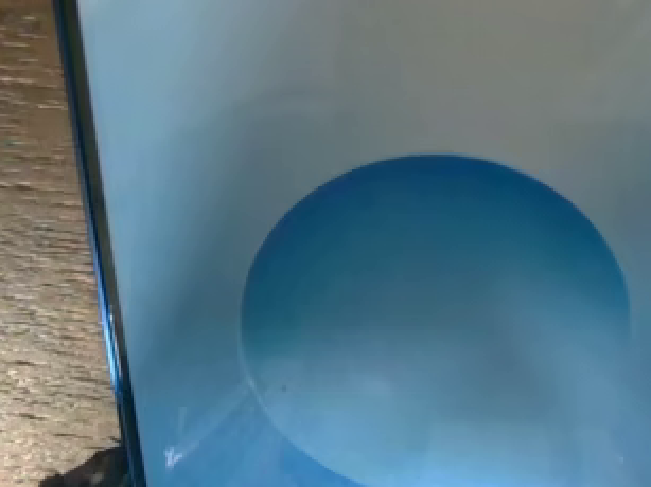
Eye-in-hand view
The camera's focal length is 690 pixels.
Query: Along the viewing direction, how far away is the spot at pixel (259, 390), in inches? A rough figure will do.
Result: around 3 inches
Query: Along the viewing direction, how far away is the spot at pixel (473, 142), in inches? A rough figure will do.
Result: around 3 inches
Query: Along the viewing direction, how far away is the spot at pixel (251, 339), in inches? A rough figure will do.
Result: around 3 inches
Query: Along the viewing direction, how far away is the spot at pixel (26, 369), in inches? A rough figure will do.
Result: around 4 inches
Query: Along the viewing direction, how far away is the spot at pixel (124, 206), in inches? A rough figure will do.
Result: around 3 inches
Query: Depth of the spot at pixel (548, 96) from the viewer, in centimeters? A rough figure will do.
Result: around 6 centimeters
